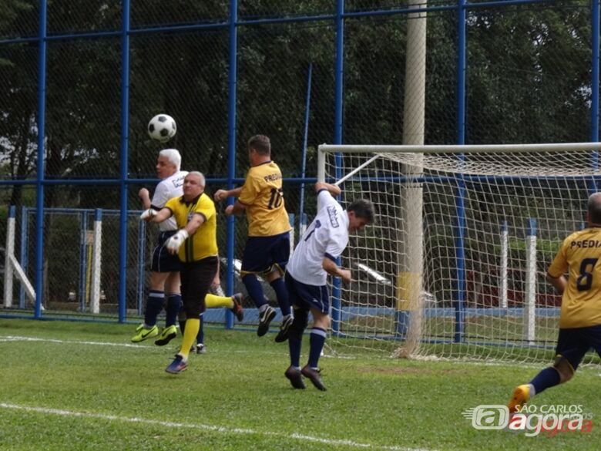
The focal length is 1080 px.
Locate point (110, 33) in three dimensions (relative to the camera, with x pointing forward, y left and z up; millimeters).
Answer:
(16047, 2827, 2855)

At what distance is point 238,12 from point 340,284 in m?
6.73

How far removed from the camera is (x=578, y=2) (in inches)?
567

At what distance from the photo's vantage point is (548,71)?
14.4 meters

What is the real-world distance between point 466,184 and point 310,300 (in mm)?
4703

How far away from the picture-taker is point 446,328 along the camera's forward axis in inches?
495

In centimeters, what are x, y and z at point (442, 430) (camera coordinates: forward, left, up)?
(688, -91, -131)

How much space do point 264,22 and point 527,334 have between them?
18.7 ft

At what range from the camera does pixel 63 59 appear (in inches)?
748

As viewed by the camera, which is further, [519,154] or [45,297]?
[45,297]

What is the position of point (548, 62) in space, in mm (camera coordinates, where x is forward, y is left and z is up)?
(14188, -3259, 2139)

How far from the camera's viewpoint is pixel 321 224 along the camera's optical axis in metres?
8.90

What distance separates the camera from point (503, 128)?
46.3 feet

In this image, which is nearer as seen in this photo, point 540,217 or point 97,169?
point 540,217

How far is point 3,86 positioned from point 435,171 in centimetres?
1016

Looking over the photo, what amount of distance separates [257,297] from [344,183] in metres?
2.98

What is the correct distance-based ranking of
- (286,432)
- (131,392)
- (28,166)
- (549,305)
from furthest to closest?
1. (28,166)
2. (549,305)
3. (131,392)
4. (286,432)

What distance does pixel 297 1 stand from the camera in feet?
57.5

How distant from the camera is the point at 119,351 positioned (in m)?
12.1

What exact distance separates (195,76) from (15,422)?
487 inches

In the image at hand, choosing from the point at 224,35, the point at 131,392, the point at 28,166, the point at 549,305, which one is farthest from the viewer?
the point at 28,166

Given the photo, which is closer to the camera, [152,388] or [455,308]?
[152,388]

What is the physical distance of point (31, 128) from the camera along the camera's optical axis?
69.8ft
